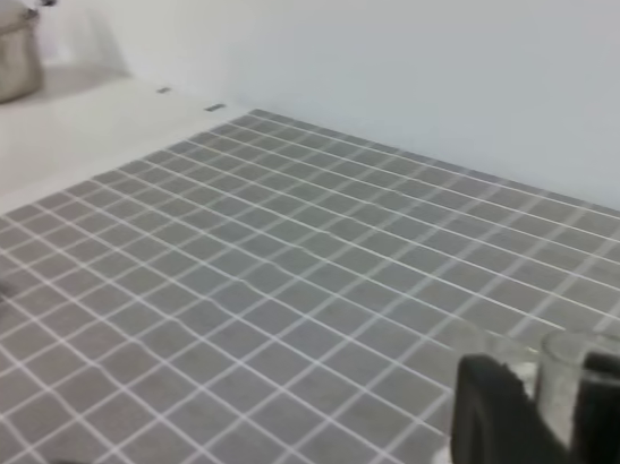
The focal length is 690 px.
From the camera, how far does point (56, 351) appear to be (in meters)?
0.551

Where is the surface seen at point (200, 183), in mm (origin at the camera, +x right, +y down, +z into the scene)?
(-131, -58, 821)

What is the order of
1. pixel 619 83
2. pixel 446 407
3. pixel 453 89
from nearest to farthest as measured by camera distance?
pixel 446 407 < pixel 619 83 < pixel 453 89

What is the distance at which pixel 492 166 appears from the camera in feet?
2.615

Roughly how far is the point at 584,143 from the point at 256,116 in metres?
0.469

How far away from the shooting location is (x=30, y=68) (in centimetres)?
120.6

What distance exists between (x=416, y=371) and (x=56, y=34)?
45.98 inches

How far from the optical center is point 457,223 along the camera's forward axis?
70.6cm

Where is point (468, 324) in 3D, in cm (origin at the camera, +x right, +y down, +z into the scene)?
(12.8, 7.5, 56.1)

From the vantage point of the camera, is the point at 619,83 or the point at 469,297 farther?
the point at 619,83

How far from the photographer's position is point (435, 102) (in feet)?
2.671

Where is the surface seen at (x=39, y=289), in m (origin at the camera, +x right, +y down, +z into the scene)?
(-0.253, 0.053, 0.634)

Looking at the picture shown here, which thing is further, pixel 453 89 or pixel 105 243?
pixel 453 89

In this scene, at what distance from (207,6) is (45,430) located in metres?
0.727

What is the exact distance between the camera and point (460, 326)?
0.559m

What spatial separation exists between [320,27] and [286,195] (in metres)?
0.246

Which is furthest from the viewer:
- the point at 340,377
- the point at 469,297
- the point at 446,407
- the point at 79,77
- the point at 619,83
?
the point at 79,77

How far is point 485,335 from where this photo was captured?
1.795ft

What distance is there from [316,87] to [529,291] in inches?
17.99

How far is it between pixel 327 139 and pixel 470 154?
0.198m

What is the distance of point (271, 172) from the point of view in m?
0.836

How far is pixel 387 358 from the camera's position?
20.78 inches

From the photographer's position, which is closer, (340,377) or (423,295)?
(340,377)
